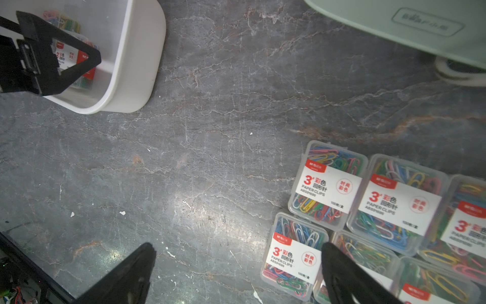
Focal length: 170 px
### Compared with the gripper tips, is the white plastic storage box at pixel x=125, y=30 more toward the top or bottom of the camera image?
top

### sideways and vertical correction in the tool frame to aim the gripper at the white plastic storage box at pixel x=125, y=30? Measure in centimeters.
11.0 centimeters to the left; 11.3 centimeters up

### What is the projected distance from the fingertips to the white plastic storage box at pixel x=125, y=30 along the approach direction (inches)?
~5.2 inches

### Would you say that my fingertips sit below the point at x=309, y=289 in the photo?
no

